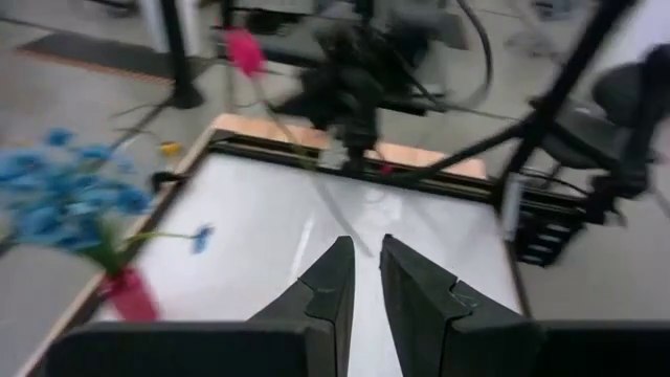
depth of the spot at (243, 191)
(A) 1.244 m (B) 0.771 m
(B) 0.771 m
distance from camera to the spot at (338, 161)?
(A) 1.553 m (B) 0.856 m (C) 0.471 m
(B) 0.856 m
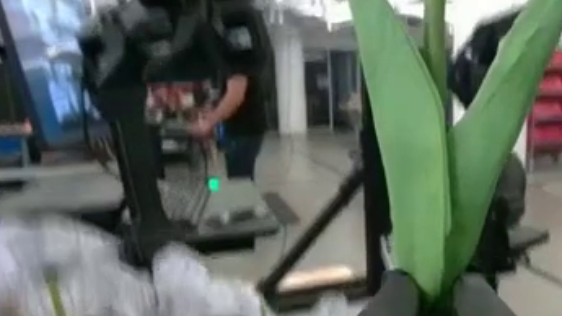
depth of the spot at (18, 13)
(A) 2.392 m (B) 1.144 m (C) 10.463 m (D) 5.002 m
(B) 1.144 m
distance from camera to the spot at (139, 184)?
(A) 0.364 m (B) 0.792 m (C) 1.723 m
(B) 0.792 m
